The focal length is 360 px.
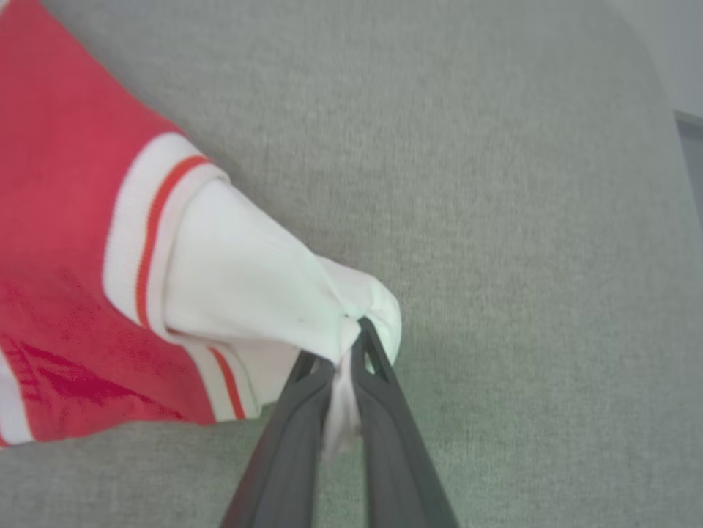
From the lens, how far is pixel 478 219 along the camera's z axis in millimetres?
178

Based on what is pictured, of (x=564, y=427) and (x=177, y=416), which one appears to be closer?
(x=177, y=416)

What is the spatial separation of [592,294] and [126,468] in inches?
8.51

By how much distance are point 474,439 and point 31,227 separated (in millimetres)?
182

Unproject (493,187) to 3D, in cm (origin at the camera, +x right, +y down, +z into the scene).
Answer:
(7.2, -3.8, 18.6)

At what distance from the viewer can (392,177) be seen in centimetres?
17.3

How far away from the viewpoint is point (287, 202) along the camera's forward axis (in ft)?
0.516

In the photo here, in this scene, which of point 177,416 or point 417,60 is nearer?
point 177,416

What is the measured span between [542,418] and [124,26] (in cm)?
26.3

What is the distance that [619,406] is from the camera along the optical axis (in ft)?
0.565

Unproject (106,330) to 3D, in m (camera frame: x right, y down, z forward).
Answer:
(-0.084, 0.023, 0.120)

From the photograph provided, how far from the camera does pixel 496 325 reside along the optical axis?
0.166 meters

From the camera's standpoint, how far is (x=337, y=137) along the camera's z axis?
6.76 inches

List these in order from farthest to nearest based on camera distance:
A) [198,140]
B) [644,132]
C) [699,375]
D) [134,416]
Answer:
[644,132]
[699,375]
[198,140]
[134,416]

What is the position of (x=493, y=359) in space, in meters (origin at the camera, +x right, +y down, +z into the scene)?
(0.062, 0.042, 0.162)

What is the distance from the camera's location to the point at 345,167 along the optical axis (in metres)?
0.168

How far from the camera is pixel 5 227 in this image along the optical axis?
0.375 feet

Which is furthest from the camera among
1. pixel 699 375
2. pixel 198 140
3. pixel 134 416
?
pixel 699 375

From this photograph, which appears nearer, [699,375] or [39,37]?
[39,37]

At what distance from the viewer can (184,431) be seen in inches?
5.13

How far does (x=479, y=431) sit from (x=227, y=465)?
0.101m

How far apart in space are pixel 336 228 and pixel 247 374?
0.070 m

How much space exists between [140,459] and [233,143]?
0.130 meters
